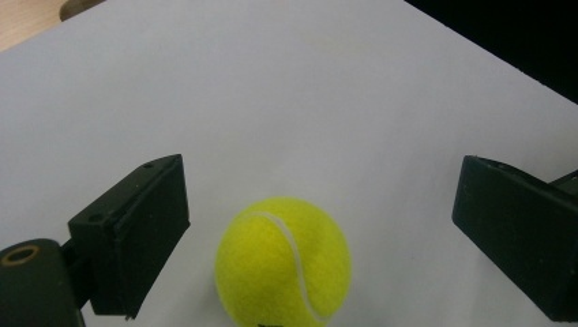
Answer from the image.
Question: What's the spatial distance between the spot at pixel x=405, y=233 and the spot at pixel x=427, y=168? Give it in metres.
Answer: 0.062 m

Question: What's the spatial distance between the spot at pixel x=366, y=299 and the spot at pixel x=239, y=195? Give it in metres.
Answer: 0.103 m

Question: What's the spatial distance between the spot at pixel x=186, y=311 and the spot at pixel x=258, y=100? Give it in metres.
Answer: 0.152 m

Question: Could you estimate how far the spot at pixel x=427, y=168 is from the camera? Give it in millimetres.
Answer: 240 mm

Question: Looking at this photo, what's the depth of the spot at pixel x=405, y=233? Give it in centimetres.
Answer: 21.0 cm

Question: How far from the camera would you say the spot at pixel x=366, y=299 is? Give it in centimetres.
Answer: 18.4 cm

